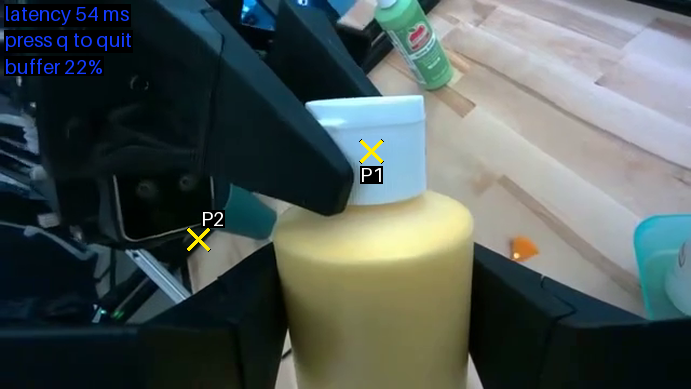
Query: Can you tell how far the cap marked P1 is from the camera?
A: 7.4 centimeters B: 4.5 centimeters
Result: A
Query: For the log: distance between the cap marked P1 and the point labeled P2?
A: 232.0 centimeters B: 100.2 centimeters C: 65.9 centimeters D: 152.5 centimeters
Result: C
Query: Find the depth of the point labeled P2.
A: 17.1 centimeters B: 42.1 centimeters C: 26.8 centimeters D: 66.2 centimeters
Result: D
